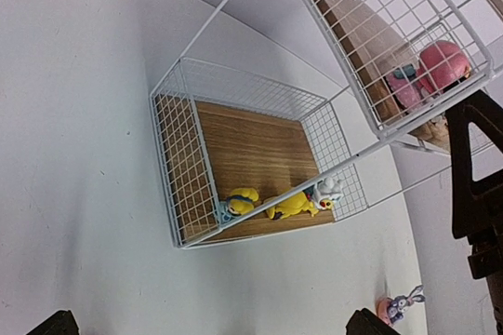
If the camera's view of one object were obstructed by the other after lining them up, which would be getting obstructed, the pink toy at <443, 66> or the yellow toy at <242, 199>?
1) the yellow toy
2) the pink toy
1
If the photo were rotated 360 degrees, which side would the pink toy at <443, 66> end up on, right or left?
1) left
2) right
2
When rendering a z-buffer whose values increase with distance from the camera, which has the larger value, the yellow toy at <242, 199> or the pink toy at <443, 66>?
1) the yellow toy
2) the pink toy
1
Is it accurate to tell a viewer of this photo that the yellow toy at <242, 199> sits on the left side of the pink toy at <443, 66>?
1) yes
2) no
1
